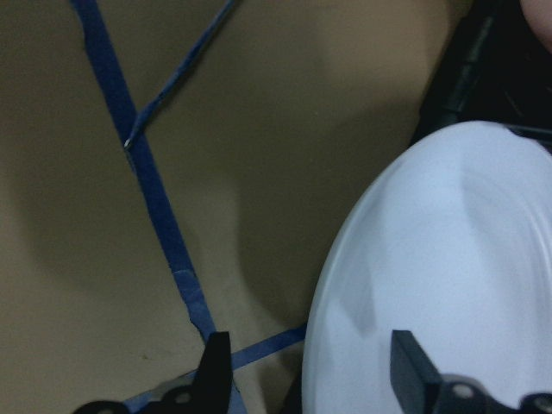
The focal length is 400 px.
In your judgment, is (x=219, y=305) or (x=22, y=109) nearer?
(x=22, y=109)

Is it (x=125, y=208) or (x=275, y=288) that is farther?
(x=275, y=288)

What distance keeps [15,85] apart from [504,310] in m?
0.26

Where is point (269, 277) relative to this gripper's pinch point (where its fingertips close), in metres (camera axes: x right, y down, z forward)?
(-0.017, -0.023, 0.042)

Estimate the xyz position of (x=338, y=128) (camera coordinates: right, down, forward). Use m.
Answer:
(0.029, -0.039, 0.195)

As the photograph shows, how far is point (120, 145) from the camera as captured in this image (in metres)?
0.17

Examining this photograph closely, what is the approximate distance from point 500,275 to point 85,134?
215mm

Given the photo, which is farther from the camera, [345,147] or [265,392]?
[265,392]

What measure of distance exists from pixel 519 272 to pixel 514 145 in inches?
2.94

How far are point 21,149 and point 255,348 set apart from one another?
0.463ft

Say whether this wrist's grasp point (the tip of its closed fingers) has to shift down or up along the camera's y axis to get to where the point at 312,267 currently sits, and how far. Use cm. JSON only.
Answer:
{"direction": "up", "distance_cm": 2.7}

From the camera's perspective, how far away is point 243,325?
8.06 inches

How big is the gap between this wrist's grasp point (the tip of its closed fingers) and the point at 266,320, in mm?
51

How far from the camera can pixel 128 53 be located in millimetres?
160

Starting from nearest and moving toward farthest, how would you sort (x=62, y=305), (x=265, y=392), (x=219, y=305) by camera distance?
(x=62, y=305), (x=219, y=305), (x=265, y=392)

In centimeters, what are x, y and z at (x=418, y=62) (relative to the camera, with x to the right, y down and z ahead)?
(7.0, -7.3, 20.0)

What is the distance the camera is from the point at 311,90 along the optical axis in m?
0.19

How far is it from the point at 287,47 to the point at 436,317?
0.484ft

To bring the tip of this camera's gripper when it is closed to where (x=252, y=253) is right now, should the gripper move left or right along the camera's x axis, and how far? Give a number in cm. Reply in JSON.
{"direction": "left", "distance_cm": 2.5}

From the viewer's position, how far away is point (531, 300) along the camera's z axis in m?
0.22

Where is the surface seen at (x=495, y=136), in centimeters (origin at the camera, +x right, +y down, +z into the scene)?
(9.9, -3.3, 18.1)

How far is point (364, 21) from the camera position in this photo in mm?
186

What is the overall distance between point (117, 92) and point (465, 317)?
19.8cm

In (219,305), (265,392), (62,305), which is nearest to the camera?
(62,305)

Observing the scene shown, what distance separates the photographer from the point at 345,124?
196mm

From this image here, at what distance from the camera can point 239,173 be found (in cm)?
18.5

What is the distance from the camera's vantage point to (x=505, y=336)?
0.22 m
